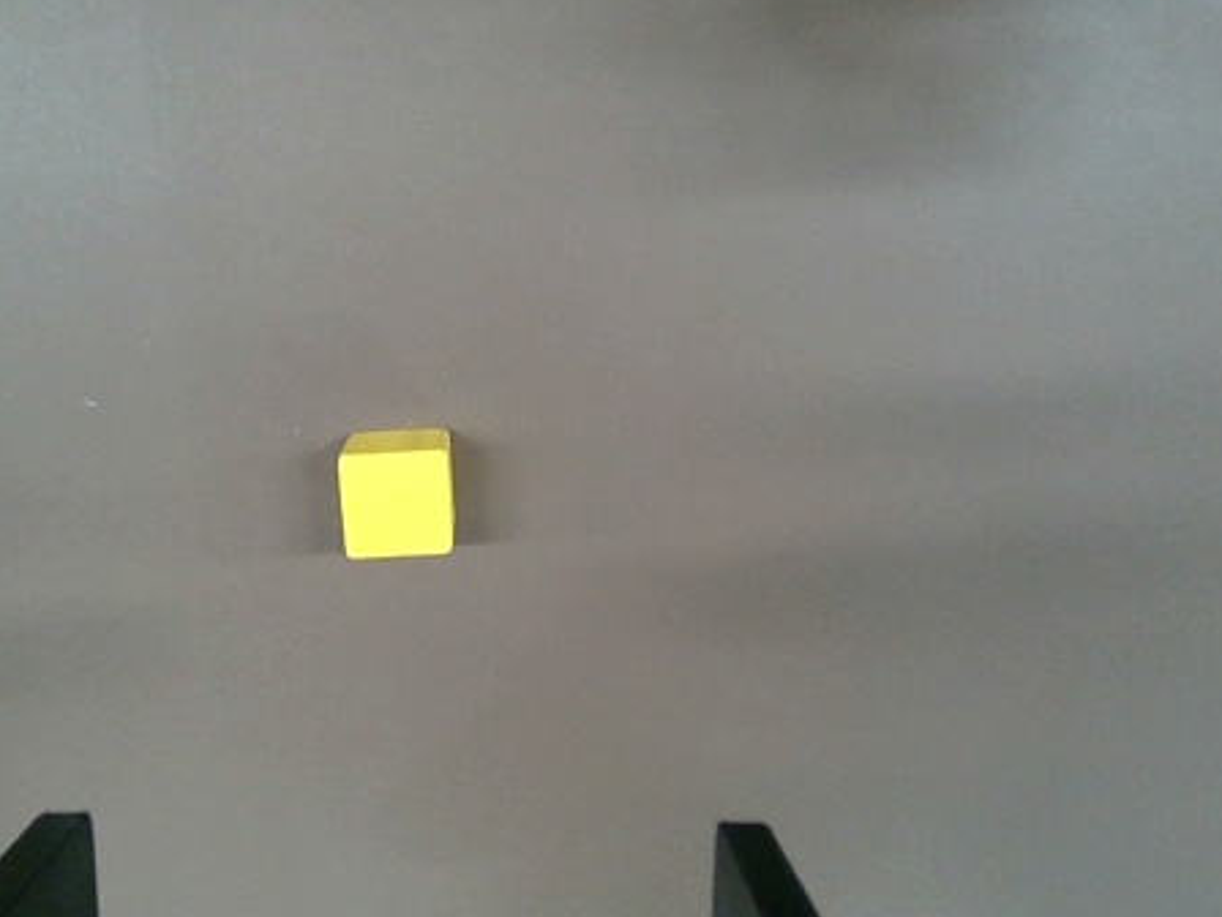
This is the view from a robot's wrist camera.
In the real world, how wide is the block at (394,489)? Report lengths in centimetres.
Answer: 5.2
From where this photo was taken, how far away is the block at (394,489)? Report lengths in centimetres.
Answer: 47.8
